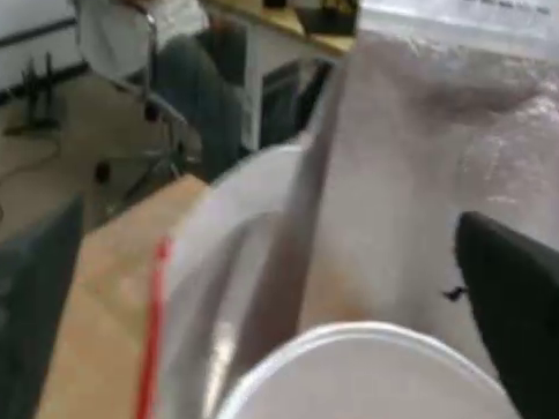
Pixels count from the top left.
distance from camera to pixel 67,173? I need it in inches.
99.7 inches from the camera.

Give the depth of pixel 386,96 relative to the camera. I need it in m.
The camera is 0.373 metres from pixel 386,96.

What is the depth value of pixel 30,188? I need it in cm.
Its depth is about 240.6 centimetres.

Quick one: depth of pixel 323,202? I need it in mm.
399 millimetres or so.

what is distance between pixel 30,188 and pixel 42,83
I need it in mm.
Approximately 761 millimetres.

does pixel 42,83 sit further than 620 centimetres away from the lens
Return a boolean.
False

